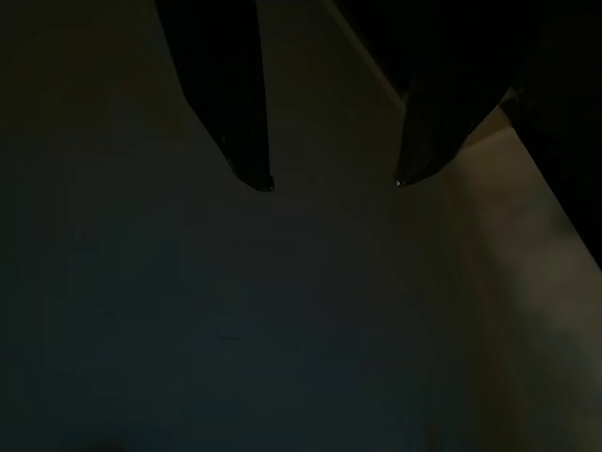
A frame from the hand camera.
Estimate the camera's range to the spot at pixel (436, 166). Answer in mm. 93 millimetres
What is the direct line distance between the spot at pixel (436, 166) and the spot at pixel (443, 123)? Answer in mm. 16 millimetres
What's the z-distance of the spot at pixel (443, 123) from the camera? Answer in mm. 79 millimetres
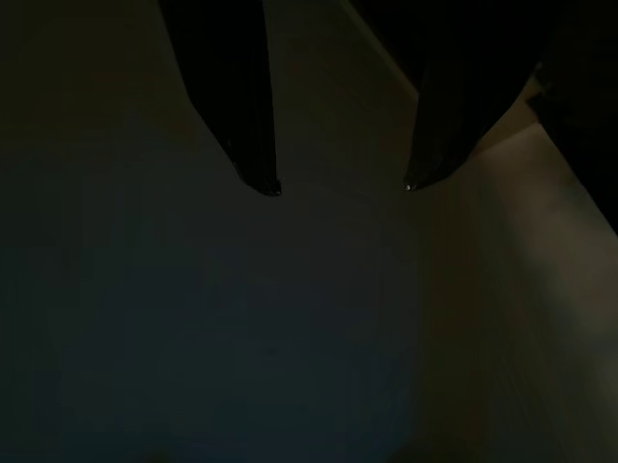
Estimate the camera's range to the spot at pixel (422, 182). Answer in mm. 103 millimetres
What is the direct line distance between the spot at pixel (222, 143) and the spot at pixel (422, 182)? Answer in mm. 53 millimetres
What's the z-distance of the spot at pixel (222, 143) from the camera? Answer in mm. 84 millimetres
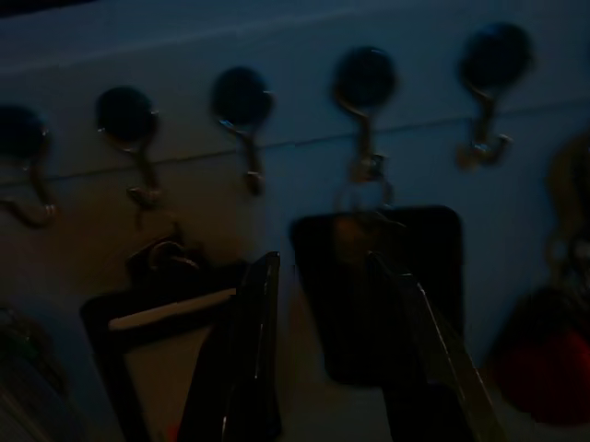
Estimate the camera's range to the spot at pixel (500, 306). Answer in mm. 167 millimetres
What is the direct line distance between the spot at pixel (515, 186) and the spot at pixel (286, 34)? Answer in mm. 103 millimetres
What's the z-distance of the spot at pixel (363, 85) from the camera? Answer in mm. 126 millimetres
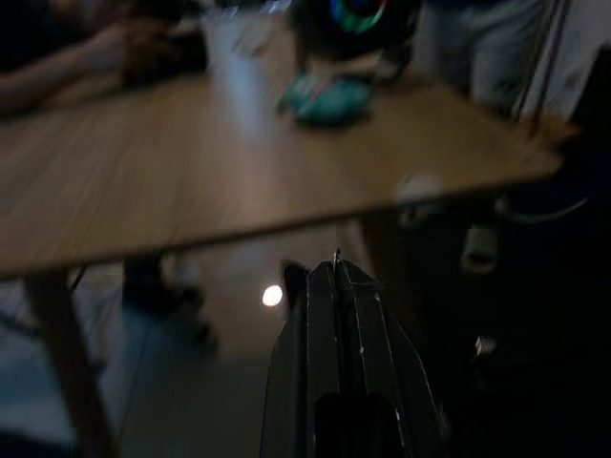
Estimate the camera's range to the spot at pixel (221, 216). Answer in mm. 314 millimetres
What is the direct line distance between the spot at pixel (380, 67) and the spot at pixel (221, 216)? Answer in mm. 346 millimetres
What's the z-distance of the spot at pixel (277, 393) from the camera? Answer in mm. 70 millimetres
